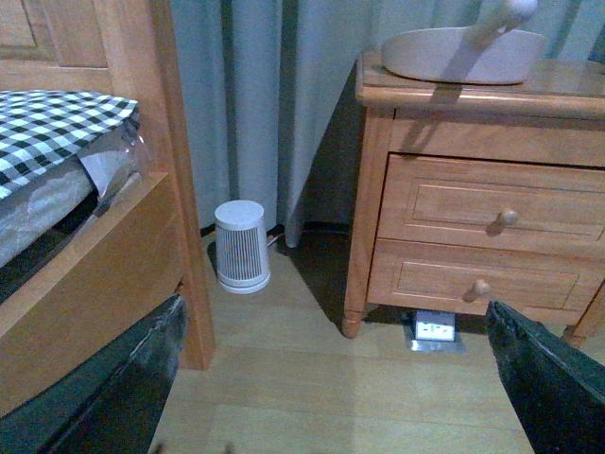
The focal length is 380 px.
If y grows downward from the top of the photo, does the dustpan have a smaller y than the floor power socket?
yes
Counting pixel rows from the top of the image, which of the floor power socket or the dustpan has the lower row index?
the dustpan
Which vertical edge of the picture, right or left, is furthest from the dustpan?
left
